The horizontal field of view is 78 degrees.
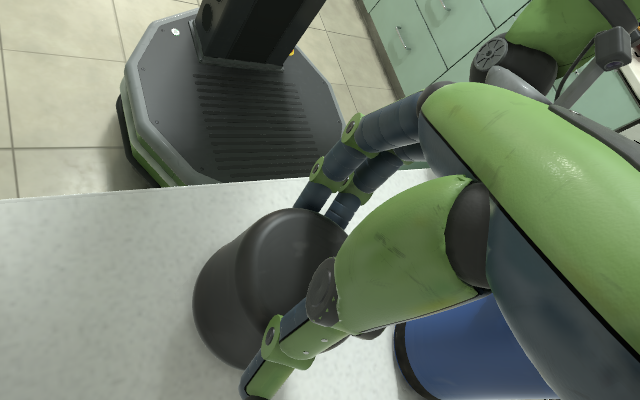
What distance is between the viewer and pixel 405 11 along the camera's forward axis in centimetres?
177.2

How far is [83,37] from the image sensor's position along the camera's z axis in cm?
118.1

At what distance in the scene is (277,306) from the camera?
16.5 cm

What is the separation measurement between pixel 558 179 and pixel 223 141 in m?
0.965

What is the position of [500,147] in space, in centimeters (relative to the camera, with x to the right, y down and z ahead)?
(3.6, -1.1, 8.0)

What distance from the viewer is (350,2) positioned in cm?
205.1

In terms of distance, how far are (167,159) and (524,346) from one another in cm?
92.4

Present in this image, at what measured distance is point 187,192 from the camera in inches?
10.59

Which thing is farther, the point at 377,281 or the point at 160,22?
the point at 160,22

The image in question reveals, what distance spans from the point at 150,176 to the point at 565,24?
3.079 ft

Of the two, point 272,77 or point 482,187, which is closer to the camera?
point 482,187

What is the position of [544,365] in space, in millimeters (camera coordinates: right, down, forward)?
(34, 25, 61)

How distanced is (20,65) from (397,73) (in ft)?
4.653

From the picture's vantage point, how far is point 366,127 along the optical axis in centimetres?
16.2

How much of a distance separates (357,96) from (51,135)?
117.2 cm

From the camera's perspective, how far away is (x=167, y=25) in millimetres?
1031

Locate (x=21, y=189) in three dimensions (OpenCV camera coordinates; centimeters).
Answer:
(-70.7, -2.5, 93.9)

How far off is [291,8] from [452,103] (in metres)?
0.980

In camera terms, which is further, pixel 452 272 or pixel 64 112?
pixel 64 112

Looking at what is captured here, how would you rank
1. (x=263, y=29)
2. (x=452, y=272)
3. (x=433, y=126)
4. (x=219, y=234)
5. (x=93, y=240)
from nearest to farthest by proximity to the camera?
(x=452, y=272)
(x=433, y=126)
(x=93, y=240)
(x=219, y=234)
(x=263, y=29)

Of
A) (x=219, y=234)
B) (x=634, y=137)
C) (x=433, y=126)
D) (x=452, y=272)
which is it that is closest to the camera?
(x=452, y=272)

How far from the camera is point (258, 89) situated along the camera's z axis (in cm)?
110.9

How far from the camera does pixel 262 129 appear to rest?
1.058m
